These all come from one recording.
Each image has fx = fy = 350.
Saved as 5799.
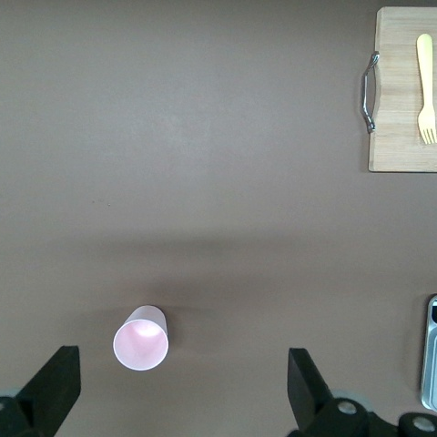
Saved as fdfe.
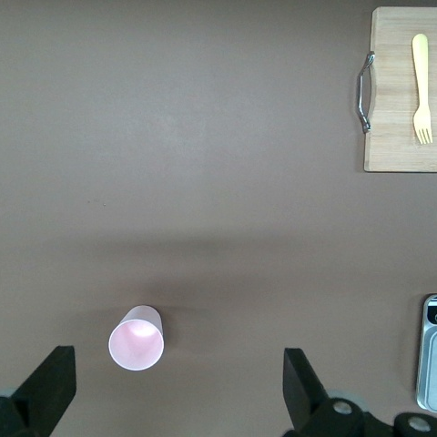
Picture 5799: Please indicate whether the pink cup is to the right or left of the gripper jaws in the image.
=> left
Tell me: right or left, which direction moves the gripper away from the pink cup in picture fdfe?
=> right
